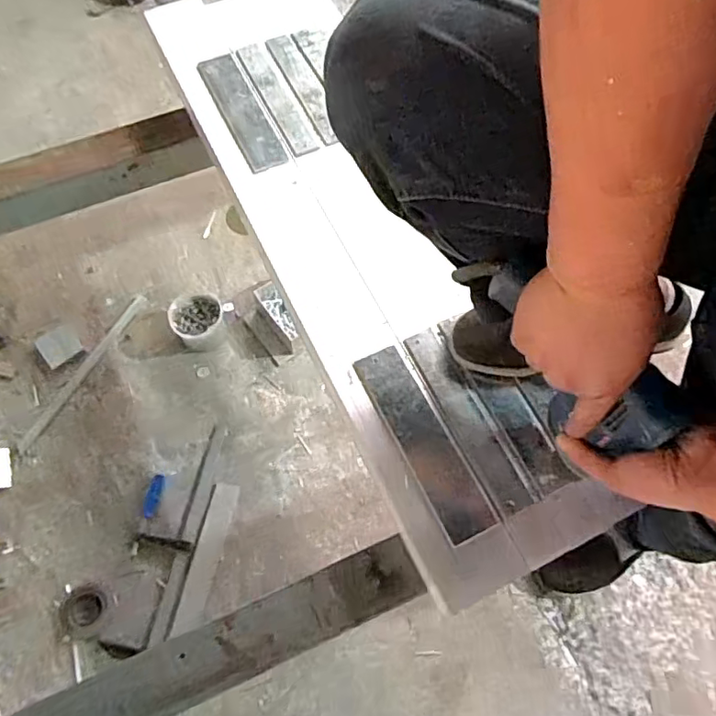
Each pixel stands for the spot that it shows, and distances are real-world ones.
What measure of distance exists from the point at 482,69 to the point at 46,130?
1750mm

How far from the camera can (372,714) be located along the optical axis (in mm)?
1043

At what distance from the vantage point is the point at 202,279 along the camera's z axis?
1384mm

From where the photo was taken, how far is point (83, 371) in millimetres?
1301

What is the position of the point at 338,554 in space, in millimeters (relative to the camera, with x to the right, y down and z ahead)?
(-39, 389, 1102)

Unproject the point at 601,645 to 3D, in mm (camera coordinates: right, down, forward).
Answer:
(461, 544, 1054)

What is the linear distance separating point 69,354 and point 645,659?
4.508 ft

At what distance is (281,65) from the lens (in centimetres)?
91.3

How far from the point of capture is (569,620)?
42.46 inches

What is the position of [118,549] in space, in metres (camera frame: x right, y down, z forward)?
(-0.497, 0.398, 1.159)

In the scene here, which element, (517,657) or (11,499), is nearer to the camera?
(517,657)

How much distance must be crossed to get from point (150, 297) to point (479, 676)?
1106mm

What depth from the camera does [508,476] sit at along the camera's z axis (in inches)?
25.39

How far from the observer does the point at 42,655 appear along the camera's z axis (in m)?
1.072

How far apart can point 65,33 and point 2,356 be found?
1123mm

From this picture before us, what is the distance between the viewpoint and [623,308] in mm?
354

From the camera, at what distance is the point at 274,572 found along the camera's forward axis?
1.085m

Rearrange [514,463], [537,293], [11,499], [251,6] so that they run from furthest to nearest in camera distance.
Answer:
[11,499], [251,6], [514,463], [537,293]

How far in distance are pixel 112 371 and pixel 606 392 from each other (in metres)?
1.172

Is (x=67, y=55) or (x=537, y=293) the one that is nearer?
(x=537, y=293)

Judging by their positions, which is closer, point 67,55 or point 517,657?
point 517,657

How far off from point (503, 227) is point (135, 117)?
164.6 centimetres

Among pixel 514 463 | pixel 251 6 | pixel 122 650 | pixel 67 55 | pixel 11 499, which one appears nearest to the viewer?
pixel 514 463
